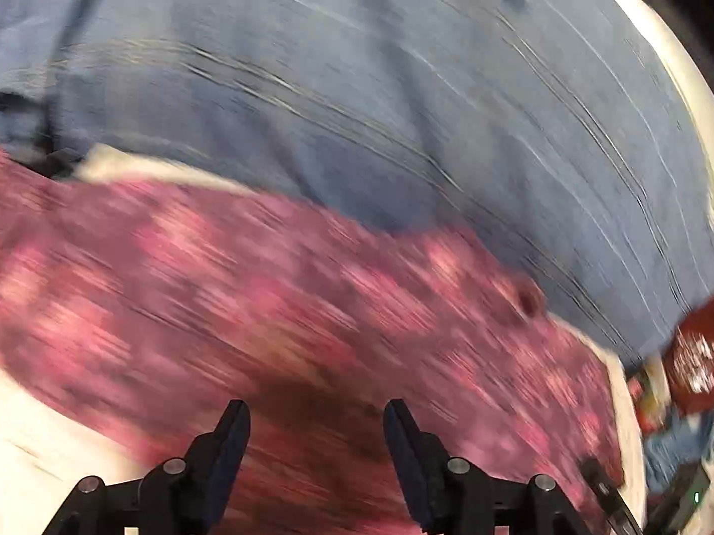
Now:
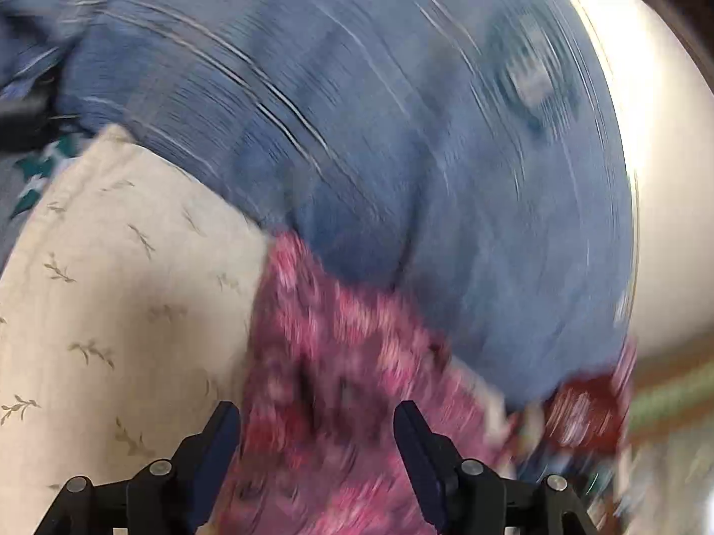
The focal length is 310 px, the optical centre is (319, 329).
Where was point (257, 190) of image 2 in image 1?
[244, 153]
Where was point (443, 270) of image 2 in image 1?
[498, 190]
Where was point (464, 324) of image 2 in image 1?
[552, 263]
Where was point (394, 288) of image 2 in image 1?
[447, 228]
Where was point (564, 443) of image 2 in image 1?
[694, 401]
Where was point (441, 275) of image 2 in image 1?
[498, 197]
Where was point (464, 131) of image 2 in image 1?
[432, 18]
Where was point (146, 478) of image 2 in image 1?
on the gripper
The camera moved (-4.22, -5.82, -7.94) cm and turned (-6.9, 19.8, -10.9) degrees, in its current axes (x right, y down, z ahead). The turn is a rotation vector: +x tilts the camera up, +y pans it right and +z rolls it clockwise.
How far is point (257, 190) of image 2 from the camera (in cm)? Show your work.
Same point in image 1: (244, 153)
Lens distortion: too large to triangulate
Estimated depth: about 24.8 cm
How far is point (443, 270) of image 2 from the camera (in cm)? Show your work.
Same point in image 1: (498, 190)
Lens distortion: too large to triangulate
Estimated depth: about 32.5 cm
